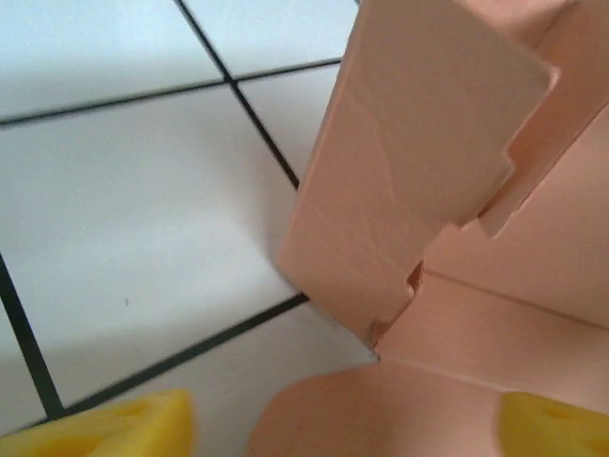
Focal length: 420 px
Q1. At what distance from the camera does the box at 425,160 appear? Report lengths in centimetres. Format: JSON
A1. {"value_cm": 8.7}

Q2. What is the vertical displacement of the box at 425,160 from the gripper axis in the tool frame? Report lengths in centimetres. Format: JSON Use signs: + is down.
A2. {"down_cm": -5.2}

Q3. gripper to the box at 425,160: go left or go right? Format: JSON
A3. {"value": "right"}

